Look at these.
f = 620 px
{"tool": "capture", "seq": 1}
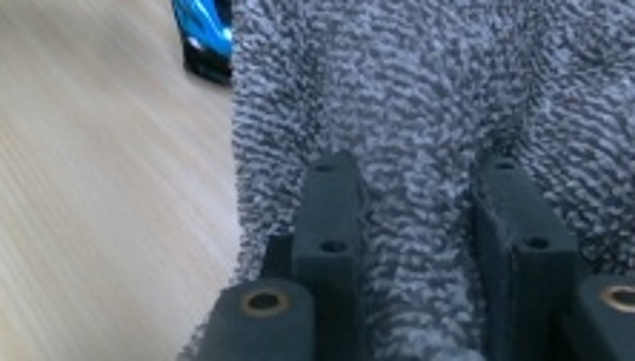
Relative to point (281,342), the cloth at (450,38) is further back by 3.3 centimeters.
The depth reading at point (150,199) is 19.0 centimeters.
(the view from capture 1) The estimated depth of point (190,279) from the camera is 17.5 centimeters.
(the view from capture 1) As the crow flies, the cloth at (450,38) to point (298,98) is 2.5 centimeters.
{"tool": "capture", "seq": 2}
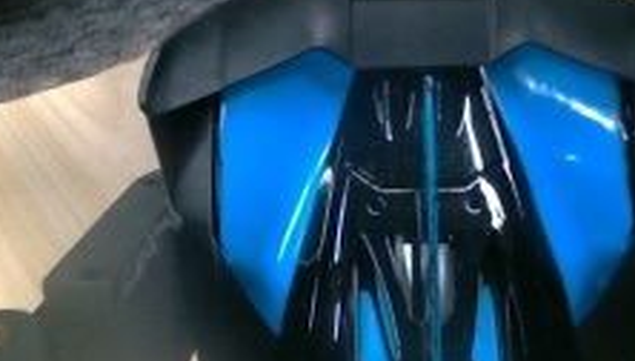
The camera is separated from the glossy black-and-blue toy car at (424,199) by 7.5 centimeters.
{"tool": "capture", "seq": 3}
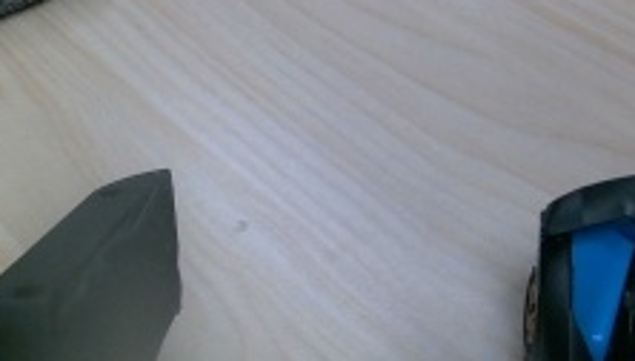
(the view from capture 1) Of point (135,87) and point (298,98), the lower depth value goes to point (298,98).
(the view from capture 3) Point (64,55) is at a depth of 23.1 centimeters.
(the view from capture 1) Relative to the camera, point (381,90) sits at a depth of 9.1 centimeters.
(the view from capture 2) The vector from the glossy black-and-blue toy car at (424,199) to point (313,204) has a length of 1.4 centimeters.
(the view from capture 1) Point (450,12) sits 9.1 centimeters from the camera.
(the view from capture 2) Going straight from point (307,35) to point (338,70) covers 0.6 centimeters.
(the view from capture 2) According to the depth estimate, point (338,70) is 7.4 centimeters from the camera.
